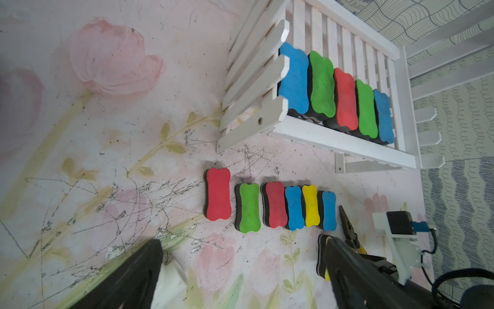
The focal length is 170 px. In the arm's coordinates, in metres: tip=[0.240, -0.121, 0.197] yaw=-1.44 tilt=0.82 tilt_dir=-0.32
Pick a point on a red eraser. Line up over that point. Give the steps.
Red eraser: at (217, 177)
Going straight down, the gripper lands at: (191, 216)
Error right in the image ~ 0.029 m
Error up in the image ~ 0.053 m
Image right, in the arm's axes = (cos(yaw), sin(yaw)) = (cos(-1.44), sin(-1.44)) = (0.130, -0.991)
Image up, in the arm's axes = (-sin(yaw), cos(yaw)) = (0.991, 0.130)
Move = error right * image right + error up * image up = 0.029 * (0.130, -0.991) + 0.053 * (0.991, 0.130) = (0.056, -0.022) m
Goal = tip + move = (0.240, -0.121) + (0.056, -0.022) = (0.296, -0.143) m
Distance to move = sqrt(0.056**2 + (-0.022)**2) = 0.060 m
Already lined up (within 0.02 m)? 0.060 >= 0.02, so no
